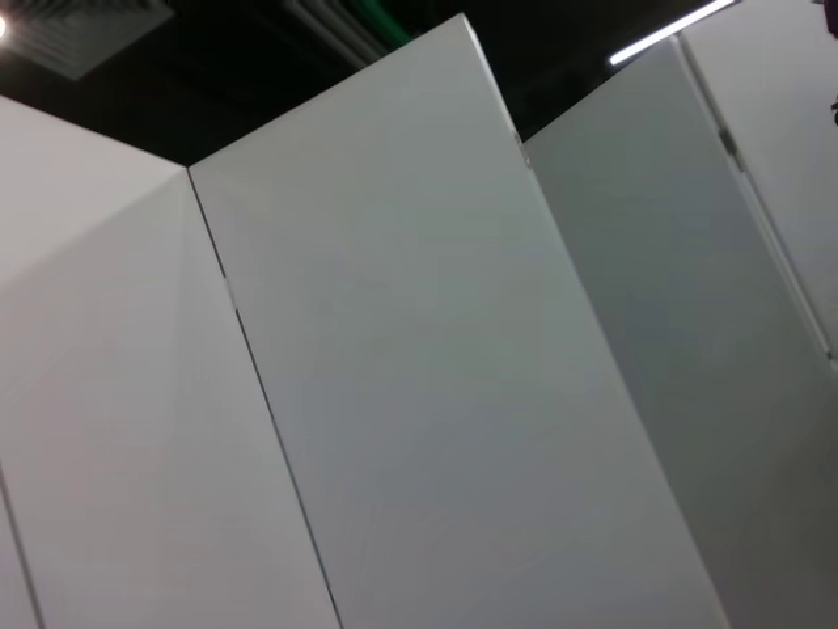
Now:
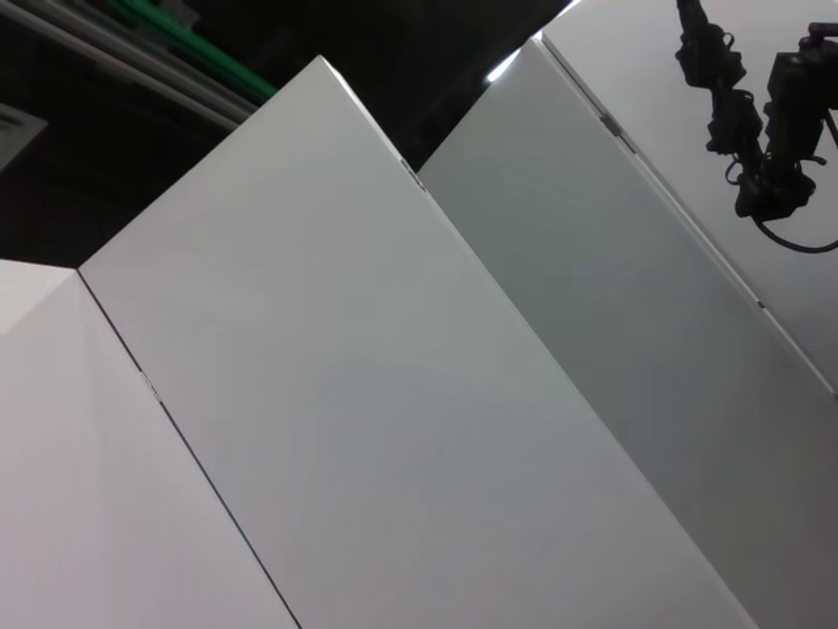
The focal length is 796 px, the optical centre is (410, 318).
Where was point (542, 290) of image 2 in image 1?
[616, 288]
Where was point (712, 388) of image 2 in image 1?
[761, 424]
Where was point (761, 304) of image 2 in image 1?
[829, 354]
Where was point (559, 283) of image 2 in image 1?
[635, 286]
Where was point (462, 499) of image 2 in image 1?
[495, 469]
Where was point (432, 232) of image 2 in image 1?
[528, 211]
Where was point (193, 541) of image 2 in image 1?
[240, 444]
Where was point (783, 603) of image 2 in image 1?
out of view
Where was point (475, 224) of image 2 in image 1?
[566, 209]
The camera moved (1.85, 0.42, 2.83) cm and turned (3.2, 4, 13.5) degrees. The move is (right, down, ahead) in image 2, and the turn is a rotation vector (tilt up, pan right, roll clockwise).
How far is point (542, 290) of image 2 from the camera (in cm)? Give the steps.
Same point in image 1: (616, 288)
Lens distortion: small
Corrected for the turn = (616, 288) rotated by (-3.2, -4, -13.5) degrees = (551, 292)
Shift in x = 551 - 542 = 9 px, too small to triangulate
Depth by eye ≈ 131.8 cm
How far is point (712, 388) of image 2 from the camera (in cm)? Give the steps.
Same point in image 1: (761, 424)
Lens distortion: small
Corrected for the turn = (761, 424) rotated by (-3.2, -4, -13.5) degrees = (718, 389)
Shift in x = 718 - 712 = 6 px, too small to triangulate
Depth by eye ≈ 119.7 cm
